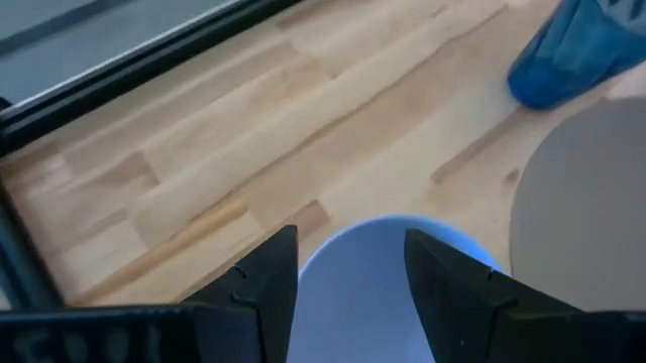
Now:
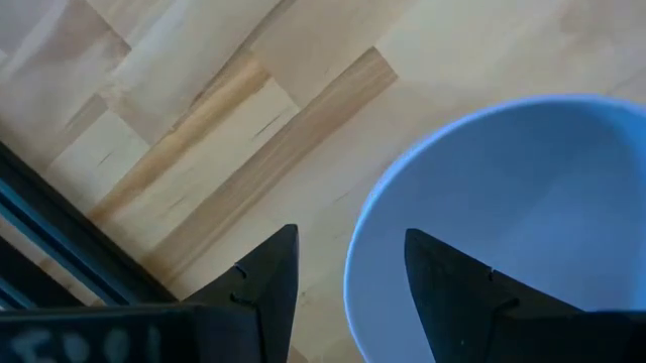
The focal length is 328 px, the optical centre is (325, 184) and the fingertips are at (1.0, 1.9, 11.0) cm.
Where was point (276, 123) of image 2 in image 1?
[246, 240]
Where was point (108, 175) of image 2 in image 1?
[101, 270]
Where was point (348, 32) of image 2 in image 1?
[302, 189]
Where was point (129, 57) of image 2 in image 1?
[156, 189]
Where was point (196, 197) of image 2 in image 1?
[168, 295]
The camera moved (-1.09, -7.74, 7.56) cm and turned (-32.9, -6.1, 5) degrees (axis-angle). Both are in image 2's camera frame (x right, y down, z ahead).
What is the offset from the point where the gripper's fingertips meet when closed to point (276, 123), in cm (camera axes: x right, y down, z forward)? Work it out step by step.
Match in image 1: (246, 240)
Lens distortion: small
With the camera's turn undone = (246, 240) rotated by (32.9, 6.1, -5) degrees = (276, 50)
Disparity in y = 50 - 123 = -73 px
Pixels from centre = 50 - 184 = -134 px
Depth = (focal length × move down - pixels from centre × move ahead) / disparity = (328 × (-7.74) - (-134) × 7.56) / (-73) = (-2538.72 - (-1013.04)) / (-73) = -1525.68 / (-73) = 20.9 cm
Right of the camera = (x - centre x) × depth / focal length = (276 - 325) × 20.9 / 328 = -3.1 cm
Down from the camera = (y - centre y) × depth / focal length = (123 - 184) × 20.9 / 328 = -3.9 cm
From the fingertips = (right, down, depth) - fingertips = (-3.1, -3.9, 20.9) - (1.0, 1.9, 11.0) = (-4.1, -5.8, 9.9) cm
Would the fingertips close on that exact spot? no
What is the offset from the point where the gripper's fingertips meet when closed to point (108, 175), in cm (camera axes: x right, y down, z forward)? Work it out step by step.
Match in image 1: (101, 270)
Lens distortion: small
With the camera's turn undone = (101, 270) rotated by (32.9, 6.1, -5) degrees = (148, 94)
Disparity in y = 94 - 175 = -81 px
Pixels from centre = 94 - 184 = -90 px
Depth = (focal length × move down - pixels from centre × move ahead) / disparity = (328 × (-7.74) - (-90) × 7.56) / (-81) = (-2538.72 - (-680.4)) / (-81) = -1858.32 / (-81) = 22.9 cm
Right of the camera ≈ -15.3 cm
Down from the camera ≈ -0.6 cm
From the fingertips = (right, down, depth) - fingertips = (-15.3, -0.6, 22.9) - (1.0, 1.9, 11.0) = (-16.3, -2.5, 11.9) cm
Would the fingertips close on that exact spot? no
